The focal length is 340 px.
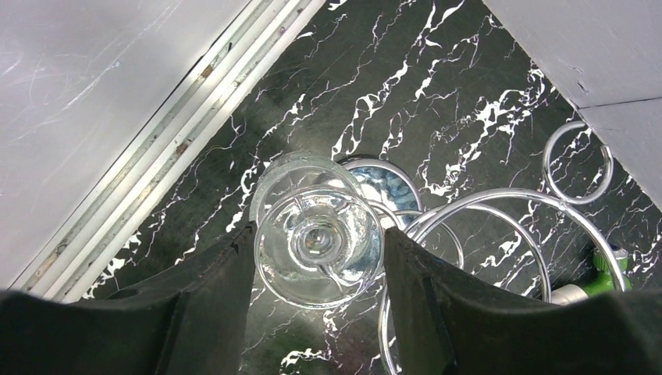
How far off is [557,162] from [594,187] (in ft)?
0.25

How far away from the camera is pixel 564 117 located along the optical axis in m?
0.45

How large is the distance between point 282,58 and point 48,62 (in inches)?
9.26

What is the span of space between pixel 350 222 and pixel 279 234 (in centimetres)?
3.0

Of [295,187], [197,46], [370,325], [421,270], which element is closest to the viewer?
[421,270]

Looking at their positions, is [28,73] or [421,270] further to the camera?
[28,73]

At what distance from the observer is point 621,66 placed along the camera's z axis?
1.189 ft

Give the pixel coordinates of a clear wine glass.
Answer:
[318,248]

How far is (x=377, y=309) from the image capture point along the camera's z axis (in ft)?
1.47

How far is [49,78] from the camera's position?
0.19 metres

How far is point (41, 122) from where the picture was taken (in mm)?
215

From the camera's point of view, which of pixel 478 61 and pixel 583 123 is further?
pixel 583 123

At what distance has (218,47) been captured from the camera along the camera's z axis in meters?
0.40

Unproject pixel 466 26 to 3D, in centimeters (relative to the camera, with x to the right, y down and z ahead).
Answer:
(17.3, -20.1, 41.0)

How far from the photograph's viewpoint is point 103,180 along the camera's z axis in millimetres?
409

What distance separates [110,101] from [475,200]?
288mm

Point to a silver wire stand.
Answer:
(500,212)

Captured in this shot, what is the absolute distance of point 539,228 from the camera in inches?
18.58

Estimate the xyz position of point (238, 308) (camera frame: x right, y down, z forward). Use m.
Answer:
(-0.029, 0.039, 0.112)
